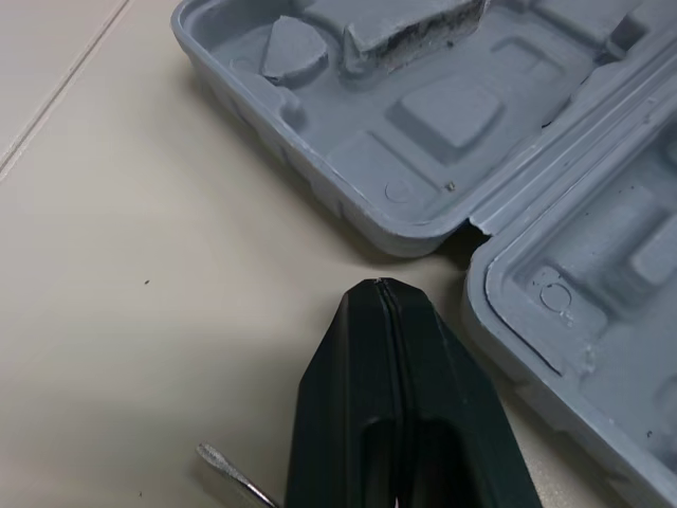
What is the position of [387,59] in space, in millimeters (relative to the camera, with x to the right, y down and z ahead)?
(14, -65, 139)

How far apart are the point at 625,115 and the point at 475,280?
0.069 metres

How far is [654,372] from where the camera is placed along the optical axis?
0.315 ft

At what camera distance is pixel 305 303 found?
108 millimetres

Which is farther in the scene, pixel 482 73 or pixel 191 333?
pixel 482 73

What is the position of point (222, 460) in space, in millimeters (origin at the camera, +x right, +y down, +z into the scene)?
(-28, 46, 93)

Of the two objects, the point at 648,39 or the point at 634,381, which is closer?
the point at 634,381

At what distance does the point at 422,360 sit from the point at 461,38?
0.423ft

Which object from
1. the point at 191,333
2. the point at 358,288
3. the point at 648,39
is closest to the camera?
the point at 358,288

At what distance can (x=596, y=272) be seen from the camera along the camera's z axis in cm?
10.3

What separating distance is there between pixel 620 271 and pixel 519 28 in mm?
91

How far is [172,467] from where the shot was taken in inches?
3.66

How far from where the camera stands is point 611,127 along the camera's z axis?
112mm

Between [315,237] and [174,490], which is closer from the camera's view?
[174,490]

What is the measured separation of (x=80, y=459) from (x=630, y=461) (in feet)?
0.380

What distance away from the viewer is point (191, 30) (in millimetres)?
133

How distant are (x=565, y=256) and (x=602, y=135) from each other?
35 millimetres

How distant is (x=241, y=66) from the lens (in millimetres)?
144

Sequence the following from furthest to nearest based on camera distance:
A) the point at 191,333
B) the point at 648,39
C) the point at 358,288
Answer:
the point at 648,39
the point at 191,333
the point at 358,288

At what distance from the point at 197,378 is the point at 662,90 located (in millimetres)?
148

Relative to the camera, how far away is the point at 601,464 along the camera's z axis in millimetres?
86

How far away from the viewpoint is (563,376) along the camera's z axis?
0.083 metres

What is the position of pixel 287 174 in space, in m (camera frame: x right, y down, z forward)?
(-0.018, -0.025, 0.127)
